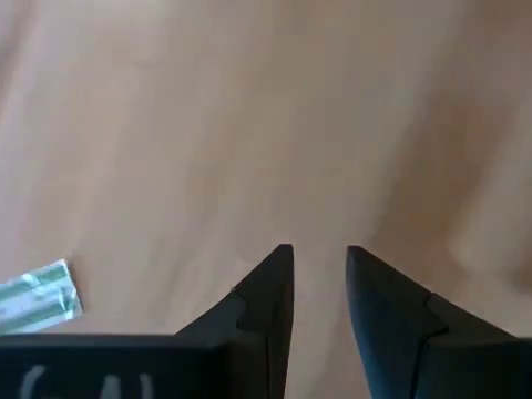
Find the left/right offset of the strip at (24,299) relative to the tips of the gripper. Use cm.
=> left: 17.2cm
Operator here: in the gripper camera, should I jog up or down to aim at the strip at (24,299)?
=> down
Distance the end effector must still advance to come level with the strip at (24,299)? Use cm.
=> 8.5cm
